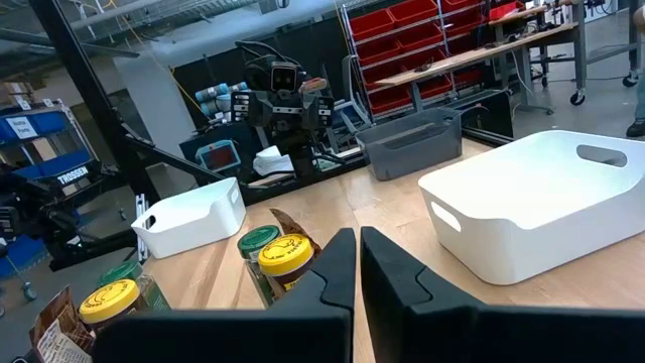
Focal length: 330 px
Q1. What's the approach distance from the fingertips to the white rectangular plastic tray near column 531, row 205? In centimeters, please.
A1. 28.0

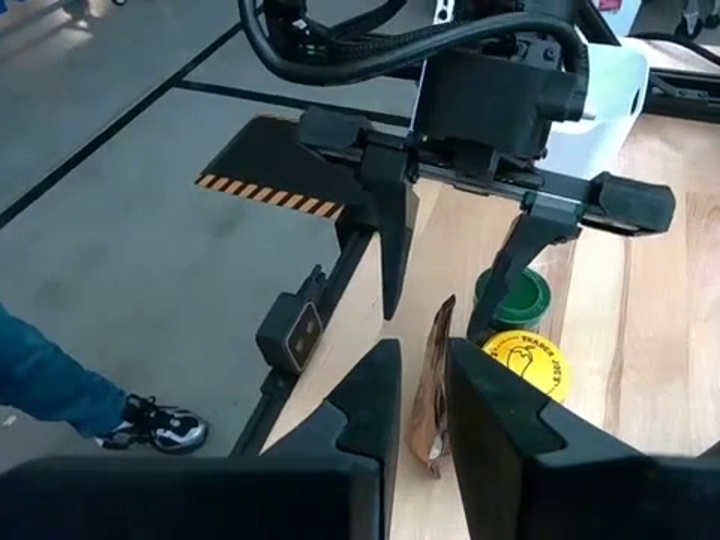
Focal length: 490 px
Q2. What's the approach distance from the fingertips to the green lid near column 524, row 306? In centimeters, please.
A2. 16.3

